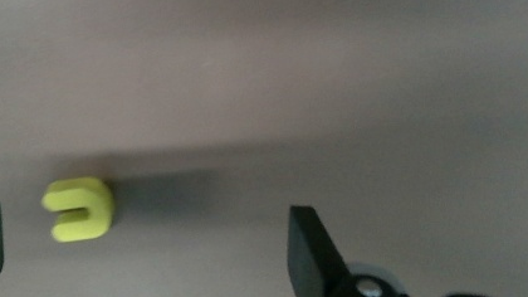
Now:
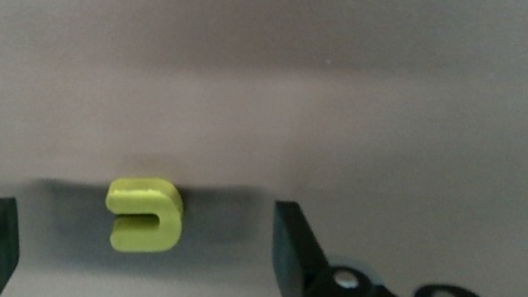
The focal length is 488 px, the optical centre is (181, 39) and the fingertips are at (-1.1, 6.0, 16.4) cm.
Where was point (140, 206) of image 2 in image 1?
[72, 203]
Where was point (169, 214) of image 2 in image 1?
[96, 206]
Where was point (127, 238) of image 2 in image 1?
[67, 229]
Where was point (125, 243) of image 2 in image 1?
[65, 234]
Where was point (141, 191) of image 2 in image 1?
[71, 190]
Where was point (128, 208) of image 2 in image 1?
[63, 205]
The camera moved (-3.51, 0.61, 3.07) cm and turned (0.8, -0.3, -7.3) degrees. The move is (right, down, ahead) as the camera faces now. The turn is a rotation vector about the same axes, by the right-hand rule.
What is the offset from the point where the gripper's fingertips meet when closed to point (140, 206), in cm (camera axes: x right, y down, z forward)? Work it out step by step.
In image 1: (72, 203)
Lens distortion: small
With the camera's turn undone = (72, 203) rotated by (-0.8, 0.3, 7.3) degrees = (54, 195)
Disparity in x = 54 − 140 = -86 px
Pixels from centre = 54 − 181 = -127 px
Depth = (focal length × move right − pixels from centre × move ahead) / disparity = (488 × (-3.51) − (-127) × 3.07) / (-86) = (-1712.88 − (-389.89)) / (-86) = -1322.99 / (-86) = 15.4 cm
Right of the camera = (x − centre x) × depth / focal length = (140 − 181) × 15.4 / 488 = -1.3 cm
Down from the camera = (y − centre y) × depth / focal length = (206 − 39) × 15.4 / 488 = 5.3 cm
Offset = (right, down, depth) − fingertips = (-1.3, 5.3, 15.4) − (-1.1, 6.0, 16.4) = (-0.2, -0.7, -1.0) cm
Would closing now pinch that exact spot? yes
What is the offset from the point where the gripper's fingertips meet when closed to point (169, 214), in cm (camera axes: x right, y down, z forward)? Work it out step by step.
In image 1: (96, 206)
Lens distortion: small
With the camera's turn undone = (96, 206) rotated by (-0.8, 0.3, 7.3) degrees = (77, 201)
Disparity in x = 77 − 169 = -92 px
Pixels from centre = 77 − 181 = -104 px
Depth = (focal length × move right − pixels from centre × move ahead) / disparity = (488 × (-3.51) − (-104) × 3.07) / (-92) = (-1712.88 − (-319.28)) / (-92) = -1393.6 / (-92) = 15.1 cm
Right of the camera = (x − centre x) × depth / focal length = (169 − 181) × 15.1 / 488 = -0.4 cm
Down from the camera = (y − centre y) × depth / focal length = (214 − 39) × 15.1 / 488 = 5.4 cm
Offset = (right, down, depth) − fingertips = (-0.4, 5.4, 15.1) − (-1.1, 6.0, 16.4) = (0.7, -0.6, -1.3) cm
Would closing now pinch that exact spot? yes
